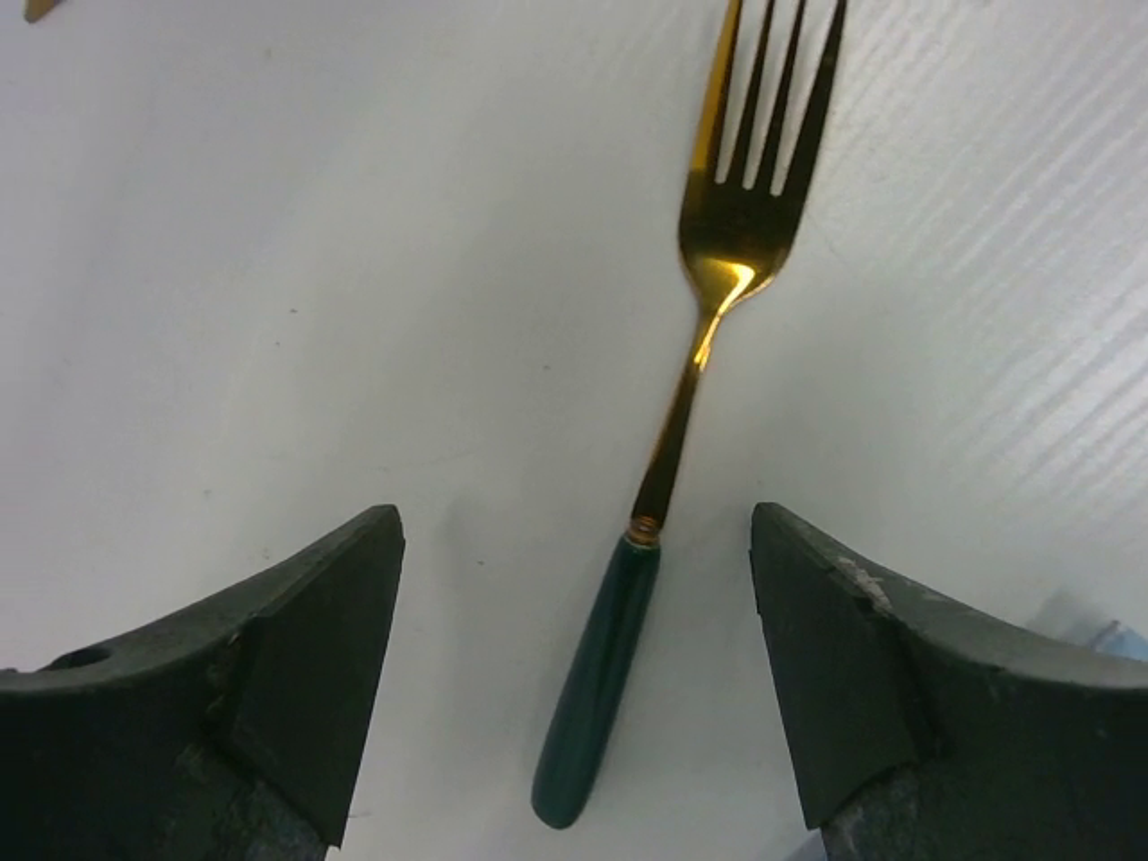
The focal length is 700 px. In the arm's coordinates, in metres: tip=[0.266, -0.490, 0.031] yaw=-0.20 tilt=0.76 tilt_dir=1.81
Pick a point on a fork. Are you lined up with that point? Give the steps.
Fork: pixel (736, 225)
Going straight down, the gripper lands at: (595, 501)
Gap right in the picture ≈ 0.030 m
Gap up in the picture ≈ 0.060 m
Picture right, in the arm's axes = (cos(yaw), sin(yaw)) = (cos(-0.20), sin(-0.20)) = (0.980, -0.199)
Picture up, in the arm's axes = (-sin(yaw), cos(yaw)) = (0.199, 0.980)
Move = gap right × picture right + gap up × picture up = 0.030 × (0.980, -0.199) + 0.060 × (0.199, 0.980) = (0.041, 0.053) m
Target = tip + move = (0.266, -0.490) + (0.041, 0.053) = (0.307, -0.437) m
Distance to move = √(0.041² + 0.053²) = 0.067 m
Lined up (within 0.02 m)? 0.067 ≥ 0.02, so no
